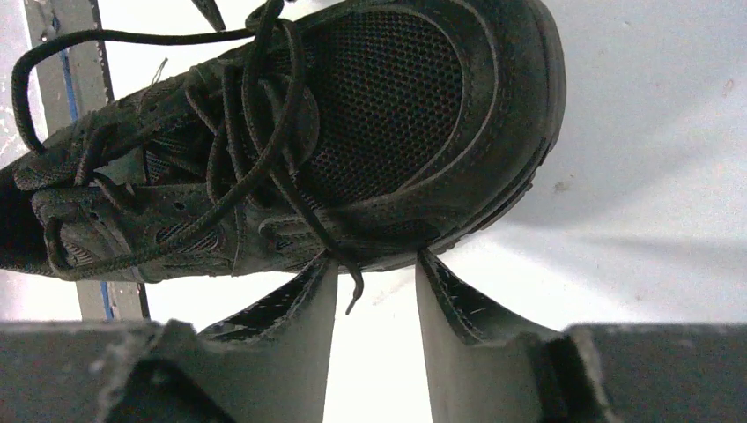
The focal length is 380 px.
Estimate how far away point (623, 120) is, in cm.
12.8
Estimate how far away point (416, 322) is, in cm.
18.3
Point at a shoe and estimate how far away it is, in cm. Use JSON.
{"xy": [349, 141], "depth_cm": 10.9}
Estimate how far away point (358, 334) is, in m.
0.203
